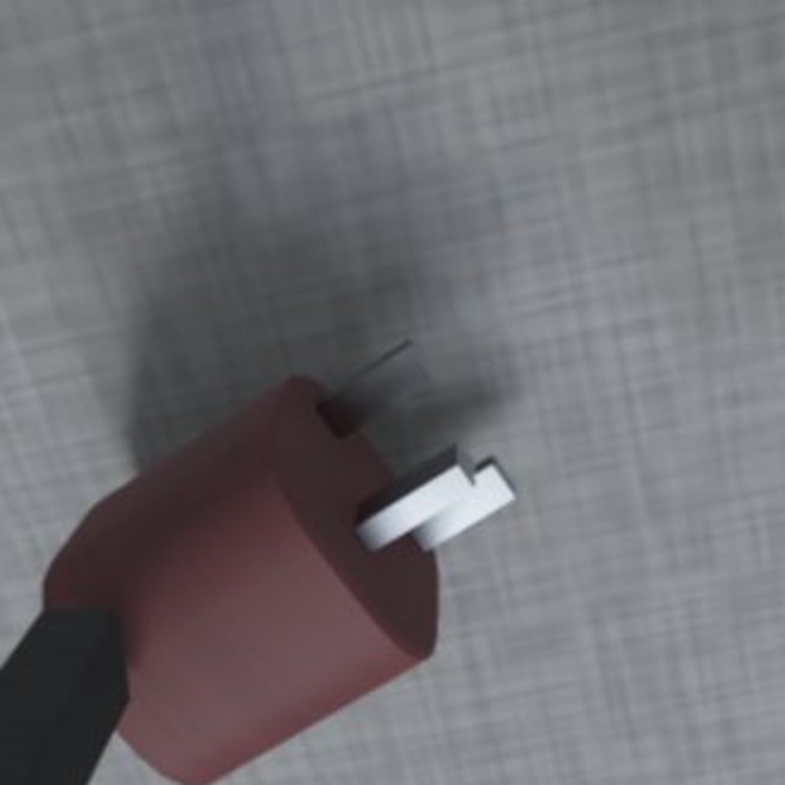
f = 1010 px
finger-to-charger gap = 1.0 inches
finger-to-surface at <412, 369> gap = 1.7 inches
finger-to-surface at <518, 537> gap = 2.0 inches
